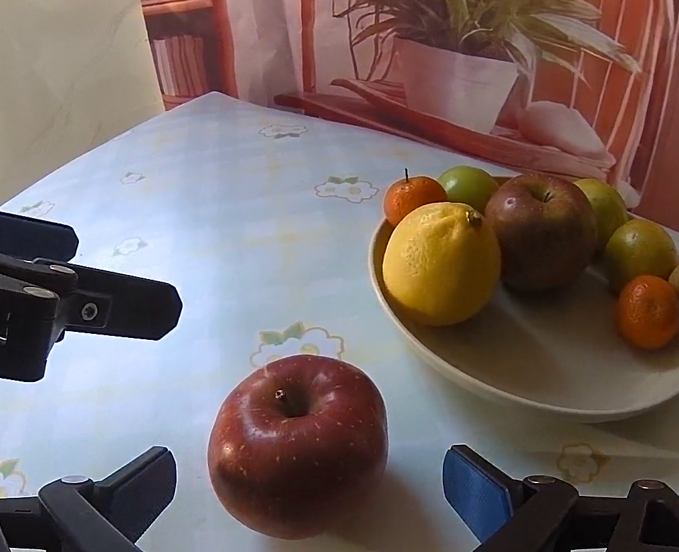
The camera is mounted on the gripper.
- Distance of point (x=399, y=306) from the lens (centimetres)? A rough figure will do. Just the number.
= 23
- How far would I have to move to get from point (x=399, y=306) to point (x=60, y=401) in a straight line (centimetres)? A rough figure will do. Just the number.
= 18
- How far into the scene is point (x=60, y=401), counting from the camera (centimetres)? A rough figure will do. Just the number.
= 23
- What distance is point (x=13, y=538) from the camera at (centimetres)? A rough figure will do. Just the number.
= 7
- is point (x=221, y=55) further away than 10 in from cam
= Yes.
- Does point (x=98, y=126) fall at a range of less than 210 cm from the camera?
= Yes.
